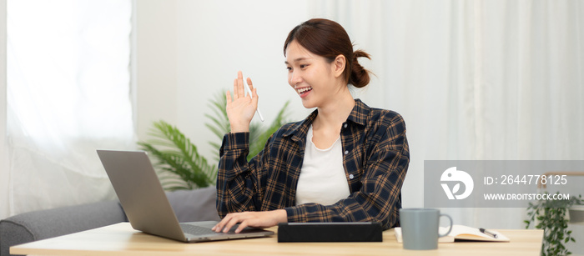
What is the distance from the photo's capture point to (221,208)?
1.79m

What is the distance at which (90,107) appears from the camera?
116 inches

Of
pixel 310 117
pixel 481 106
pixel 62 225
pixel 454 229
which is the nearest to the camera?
pixel 454 229

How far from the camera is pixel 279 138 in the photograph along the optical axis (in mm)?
1909

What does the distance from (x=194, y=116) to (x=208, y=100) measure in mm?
130

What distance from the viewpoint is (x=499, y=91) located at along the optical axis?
10.1 ft

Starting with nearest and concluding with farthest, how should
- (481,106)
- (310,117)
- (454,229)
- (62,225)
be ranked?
(454,229) → (310,117) → (62,225) → (481,106)

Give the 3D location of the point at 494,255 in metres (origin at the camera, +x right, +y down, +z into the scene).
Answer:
(0.37, 0.23, 1.08)

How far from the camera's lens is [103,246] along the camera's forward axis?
123 centimetres

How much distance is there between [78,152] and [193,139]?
92 cm

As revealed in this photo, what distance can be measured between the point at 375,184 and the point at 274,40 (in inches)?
84.5

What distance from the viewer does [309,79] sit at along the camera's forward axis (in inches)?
71.9

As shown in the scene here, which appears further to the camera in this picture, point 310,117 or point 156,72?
point 156,72

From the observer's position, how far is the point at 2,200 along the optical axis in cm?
237

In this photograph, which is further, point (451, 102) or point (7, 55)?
point (451, 102)

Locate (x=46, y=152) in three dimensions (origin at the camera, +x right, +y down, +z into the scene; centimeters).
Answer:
(-109, 11, 264)

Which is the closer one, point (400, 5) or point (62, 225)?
point (62, 225)

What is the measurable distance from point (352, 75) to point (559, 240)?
1504 mm

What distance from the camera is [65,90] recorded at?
2.77 metres

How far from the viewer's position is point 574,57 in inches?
119

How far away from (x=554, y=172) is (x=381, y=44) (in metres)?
1.08

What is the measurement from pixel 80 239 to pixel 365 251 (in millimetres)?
642

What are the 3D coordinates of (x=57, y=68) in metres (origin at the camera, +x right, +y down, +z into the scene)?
(-1.07, -0.27, 2.73)
